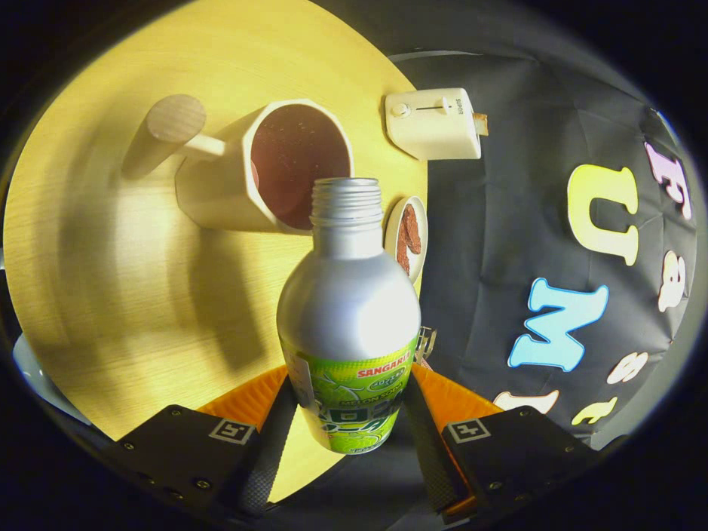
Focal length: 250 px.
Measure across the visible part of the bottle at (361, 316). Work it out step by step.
Real span ≈ 5.7 cm
Opposite edges: (279, 299), (418, 329)
Apparent span = sqrt((418 - 279)^2 + (329 - 299)^2) = 142 px
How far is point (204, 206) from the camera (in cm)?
13.0
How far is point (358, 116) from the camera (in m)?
0.323
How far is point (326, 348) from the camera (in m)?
0.083
